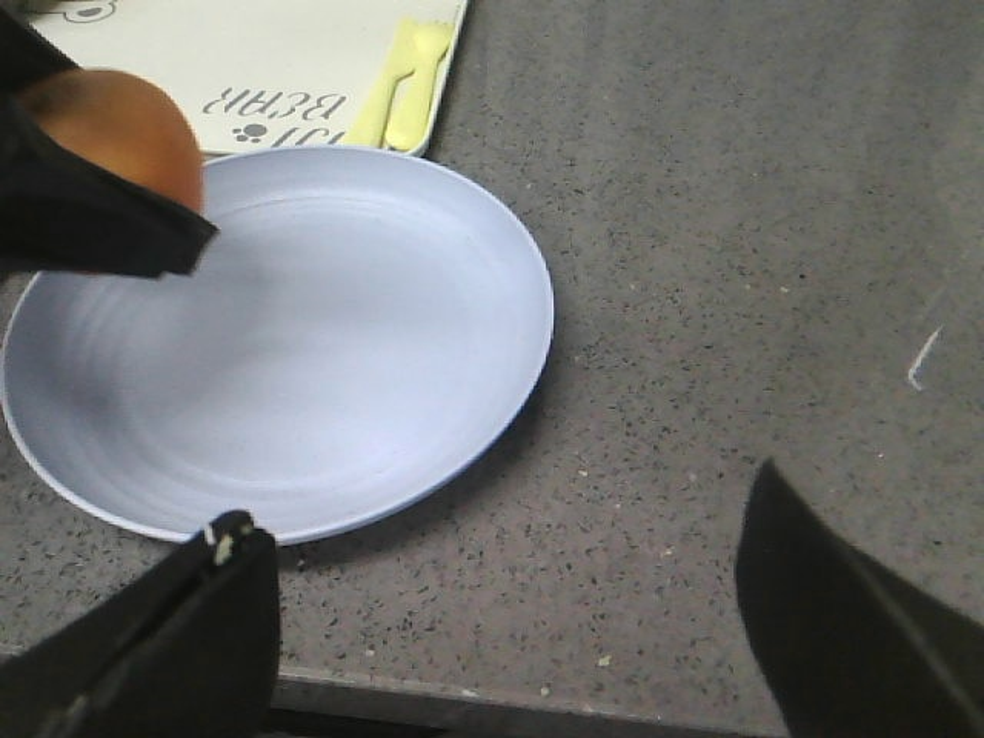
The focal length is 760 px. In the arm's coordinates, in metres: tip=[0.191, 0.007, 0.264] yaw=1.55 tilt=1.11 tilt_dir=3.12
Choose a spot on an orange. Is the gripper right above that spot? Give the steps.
Orange: pixel (134, 137)
Going straight down, the gripper lands: below the image
Offset right in the image ≈ -0.101 m
Offset up in the image ≈ 0.135 m
Image right, in the arm's axes = (cos(yaw), sin(yaw)) = (cos(1.55), sin(1.55)) = (0.021, 1.000)
Image up, in the arm's axes = (-sin(yaw), cos(yaw)) = (-1.000, 0.021)
Move = offset right × image right + offset up × image up = -0.101 × (0.021, 1.000) + 0.135 × (-1.000, 0.021) = (-0.137, -0.098) m
New position = tip + move = (0.191, 0.007) + (-0.137, -0.098) = (0.054, -0.091) m
Distance to move = √((-0.137)² + (-0.098)²) = 0.168 m
Lined up (within 0.02 m)? 0.168 ≥ 0.02, so no
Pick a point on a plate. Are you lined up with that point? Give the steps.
Plate: pixel (354, 342)
Going straight down, the gripper lands: below the image
Offset right in the image ≈ -0.067 m
Offset up in the image ≈ 0.186 m
Image right, in the arm's axes = (cos(yaw), sin(yaw)) = (cos(1.55), sin(1.55)) = (0.021, 1.000)
Image up, in the arm's axes = (-sin(yaw), cos(yaw)) = (-1.000, 0.021)
Move = offset right × image right + offset up × image up = -0.067 × (0.021, 1.000) + 0.186 × (-1.000, 0.021) = (-0.187, -0.063) m
New position = tip + move = (0.191, 0.007) + (-0.187, -0.063) = (0.004, -0.056) m
Distance to move = √((-0.187)² + (-0.063)²) = 0.197 m
Lined up (within 0.02 m)? 0.197 ≥ 0.02, so no
